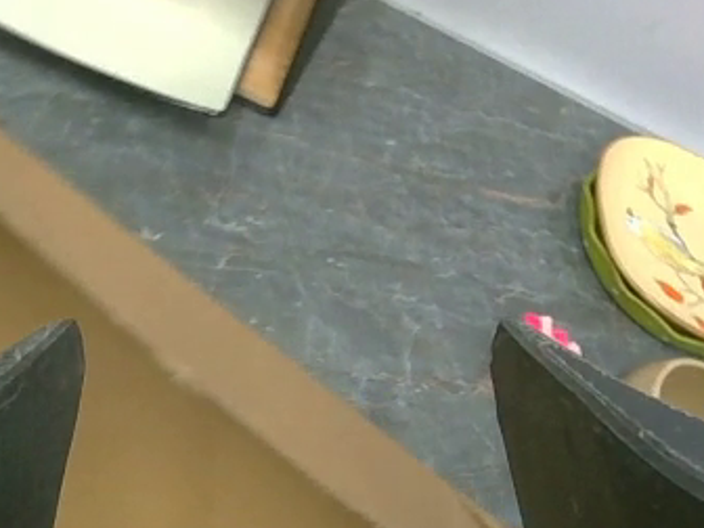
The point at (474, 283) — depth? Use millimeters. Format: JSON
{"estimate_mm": 601}

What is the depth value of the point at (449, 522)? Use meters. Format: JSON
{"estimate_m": 0.242}

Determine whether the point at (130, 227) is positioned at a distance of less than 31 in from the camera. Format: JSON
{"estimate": true}

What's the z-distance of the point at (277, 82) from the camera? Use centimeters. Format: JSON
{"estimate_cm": 59.5}

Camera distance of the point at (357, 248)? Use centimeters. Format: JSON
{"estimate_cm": 56.9}

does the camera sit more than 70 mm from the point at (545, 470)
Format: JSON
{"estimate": true}

